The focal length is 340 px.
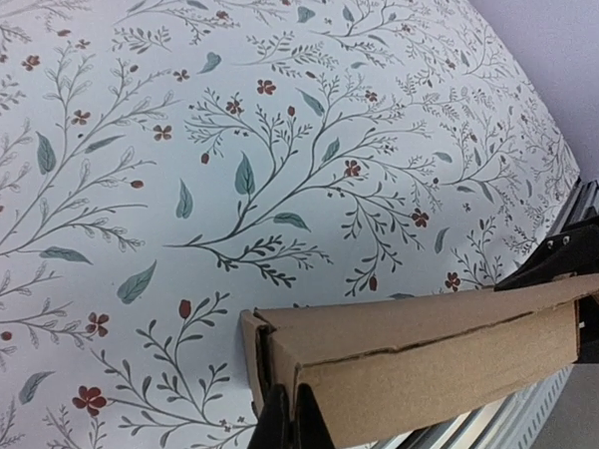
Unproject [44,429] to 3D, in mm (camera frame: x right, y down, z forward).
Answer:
(-148, 121, 134)

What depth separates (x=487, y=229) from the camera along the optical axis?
31.3 centimetres

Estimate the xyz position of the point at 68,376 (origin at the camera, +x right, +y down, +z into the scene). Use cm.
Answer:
(-13.3, 8.8, 15.1)

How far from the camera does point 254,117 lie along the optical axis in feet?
0.810

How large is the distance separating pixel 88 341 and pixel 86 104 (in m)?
0.162

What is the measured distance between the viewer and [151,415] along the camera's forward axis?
16.3 cm

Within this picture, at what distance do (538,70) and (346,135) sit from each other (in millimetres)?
541

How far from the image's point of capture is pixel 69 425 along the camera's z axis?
142 millimetres

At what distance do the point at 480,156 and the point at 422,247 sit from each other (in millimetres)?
162

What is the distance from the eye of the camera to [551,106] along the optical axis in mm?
513

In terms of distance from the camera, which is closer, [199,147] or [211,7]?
[199,147]

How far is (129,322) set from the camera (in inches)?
6.89

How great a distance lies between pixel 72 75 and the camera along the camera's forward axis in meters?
0.200

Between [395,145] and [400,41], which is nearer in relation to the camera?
[395,145]

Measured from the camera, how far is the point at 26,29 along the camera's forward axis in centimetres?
19.3

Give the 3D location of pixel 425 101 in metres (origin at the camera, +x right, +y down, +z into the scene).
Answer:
(0.136, -0.132, 0.333)

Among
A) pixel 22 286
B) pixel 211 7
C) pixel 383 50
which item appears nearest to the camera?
pixel 22 286

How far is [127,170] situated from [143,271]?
0.222 ft

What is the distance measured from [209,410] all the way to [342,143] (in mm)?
219

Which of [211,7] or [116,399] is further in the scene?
[211,7]

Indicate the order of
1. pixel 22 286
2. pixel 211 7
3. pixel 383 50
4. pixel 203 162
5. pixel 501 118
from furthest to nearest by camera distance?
pixel 501 118 → pixel 383 50 → pixel 211 7 → pixel 203 162 → pixel 22 286

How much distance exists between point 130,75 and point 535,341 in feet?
1.027

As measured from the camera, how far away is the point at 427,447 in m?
0.222
